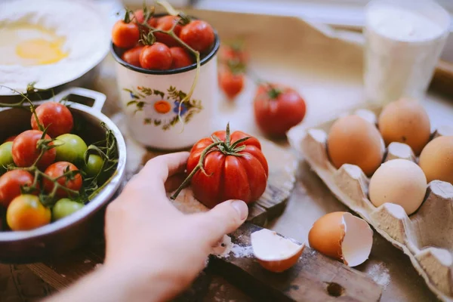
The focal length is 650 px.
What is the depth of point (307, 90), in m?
0.72
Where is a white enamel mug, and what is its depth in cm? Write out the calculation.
Location: (164, 101)
Edge pixels: (121, 101), (216, 101)
Size in pixels = 216 - 121 = 95 px
Real size ≈ 8.5 cm
Distance = focal length · real size / size in pixels = 650 · 8.5 / 95 = 58.2 cm
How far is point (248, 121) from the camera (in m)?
0.68
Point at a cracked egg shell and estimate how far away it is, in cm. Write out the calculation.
Location: (342, 238)
Edge pixels: (311, 228), (371, 247)
Size in pixels = √((371 - 311)² + (247 - 228)²) = 63 px
Real size ≈ 5.0 cm
Distance = focal length · real size / size in pixels = 650 · 5.0 / 63 = 51.6 cm
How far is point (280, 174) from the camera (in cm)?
59.3
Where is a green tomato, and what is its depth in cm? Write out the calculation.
Location: (70, 149)
Edge pixels: (58, 137), (82, 161)
Size in pixels = √((82 - 58)² + (161 - 137)²) = 34 px
Real size ≈ 2.7 cm
Distance = focal length · real size / size in pixels = 650 · 2.7 / 34 = 51.6 cm
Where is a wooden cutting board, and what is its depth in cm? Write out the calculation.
Location: (233, 266)
Edge pixels: (34, 263), (378, 288)
Size in pixels = √((378 - 34)² + (288 - 263)²) = 345 px
Real size ≈ 26.5 cm
Distance = focal length · real size / size in pixels = 650 · 26.5 / 345 = 49.9 cm
